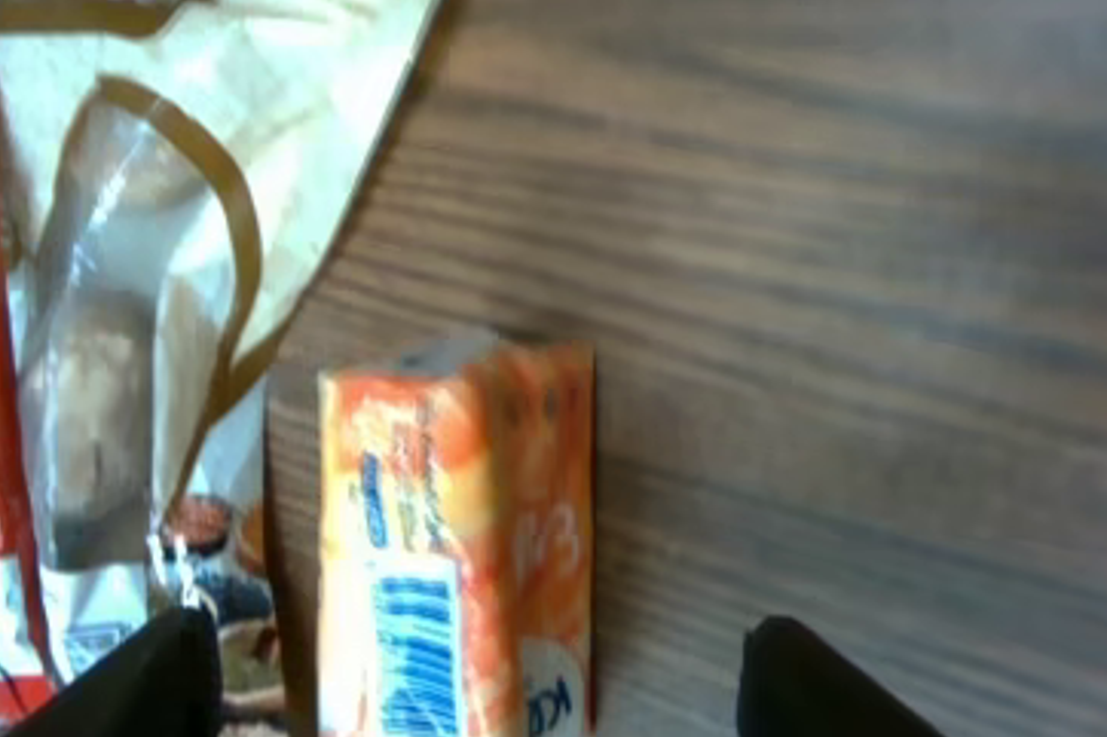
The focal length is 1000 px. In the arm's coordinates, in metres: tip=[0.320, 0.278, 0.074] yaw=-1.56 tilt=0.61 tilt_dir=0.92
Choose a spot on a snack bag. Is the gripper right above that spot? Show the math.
Snack bag: at (460, 426)
Spot straight below the gripper: (732, 474)
Gap right in the image ≈ -0.025 m
Gap up in the image ≈ 0.013 m
Image right, in the arm's axes = (cos(yaw), sin(yaw)) = (cos(-1.56), sin(-1.56)) = (0.011, -1.000)
Image up, in the arm's axes = (-sin(yaw), cos(yaw)) = (1.000, 0.011)
Move = gap right × image right + gap up × image up = -0.025 × (0.011, -1.000) + 0.013 × (1.000, 0.011) = (0.013, 0.025) m
Goal = tip + move = (0.320, 0.278) + (0.013, 0.025) = (0.333, 0.303) m
Distance to move = √(0.013² + 0.025²) = 0.028 m
Lined up (within 0.02 m)? 0.028 ≥ 0.02, so no
